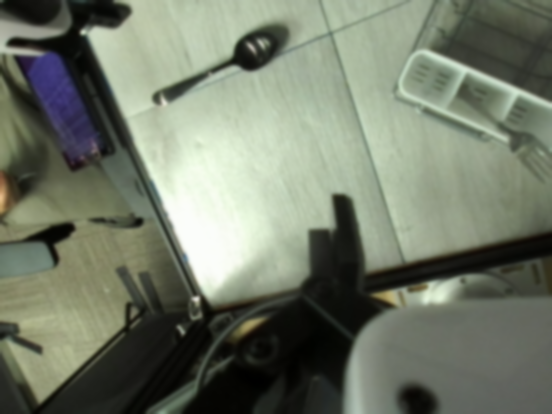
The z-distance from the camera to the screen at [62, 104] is 64.4 cm.
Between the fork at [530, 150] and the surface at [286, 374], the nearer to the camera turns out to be the surface at [286, 374].
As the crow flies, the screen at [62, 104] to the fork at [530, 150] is 62.6 cm.
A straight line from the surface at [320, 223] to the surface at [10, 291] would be 204.7 cm long.
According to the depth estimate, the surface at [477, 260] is 50.8 cm from the camera.
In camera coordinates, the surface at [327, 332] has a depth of 10.4 cm.
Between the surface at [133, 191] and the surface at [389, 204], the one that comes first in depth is the surface at [389, 204].
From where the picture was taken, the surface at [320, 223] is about 55.9 cm away.
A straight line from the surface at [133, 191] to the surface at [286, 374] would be 84.8 cm long.
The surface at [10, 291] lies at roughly 206.8 cm from the camera.
